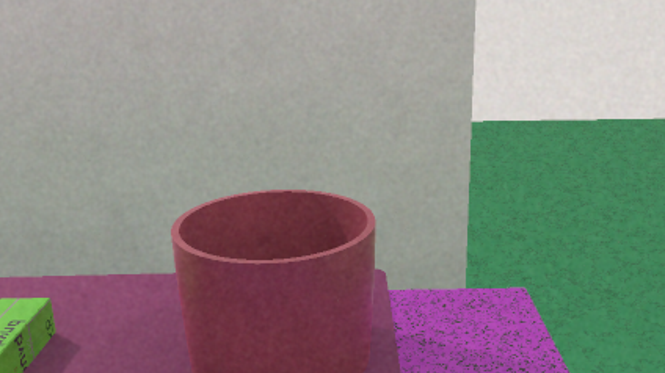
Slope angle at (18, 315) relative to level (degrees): 0°
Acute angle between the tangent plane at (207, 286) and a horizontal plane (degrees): 88°
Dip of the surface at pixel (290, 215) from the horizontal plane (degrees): 88°
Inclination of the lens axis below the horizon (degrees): 18°
